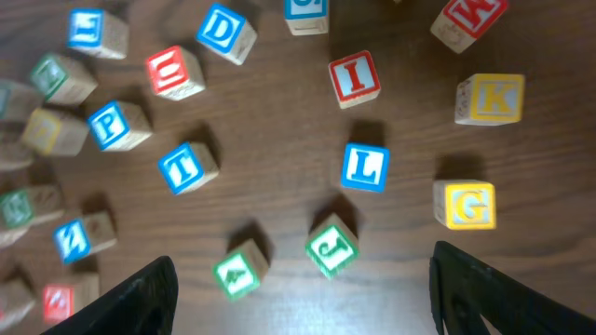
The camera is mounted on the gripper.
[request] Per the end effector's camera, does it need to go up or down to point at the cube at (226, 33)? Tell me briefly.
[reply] Go up to aim at the cube at (226, 33).
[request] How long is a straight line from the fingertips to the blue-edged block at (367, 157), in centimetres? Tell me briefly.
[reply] 13.2 centimetres, roughly.
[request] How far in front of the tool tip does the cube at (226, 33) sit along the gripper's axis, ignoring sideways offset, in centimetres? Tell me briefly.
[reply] Looks like 17.3 centimetres.
